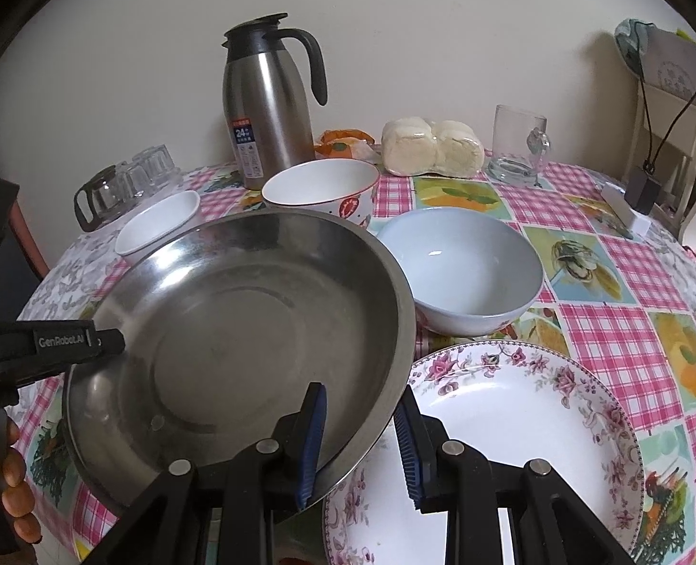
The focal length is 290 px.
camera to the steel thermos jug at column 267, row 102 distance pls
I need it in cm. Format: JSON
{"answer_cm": 34.1}
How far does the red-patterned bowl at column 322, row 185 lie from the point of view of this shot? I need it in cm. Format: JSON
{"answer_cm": 31.2}
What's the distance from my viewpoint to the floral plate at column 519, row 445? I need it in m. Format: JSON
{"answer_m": 0.126}
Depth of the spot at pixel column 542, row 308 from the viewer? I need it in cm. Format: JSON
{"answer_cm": 20.4}
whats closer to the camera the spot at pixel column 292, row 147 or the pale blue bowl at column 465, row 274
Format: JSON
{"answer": "pale blue bowl at column 465, row 274"}
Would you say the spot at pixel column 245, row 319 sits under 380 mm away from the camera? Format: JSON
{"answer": true}
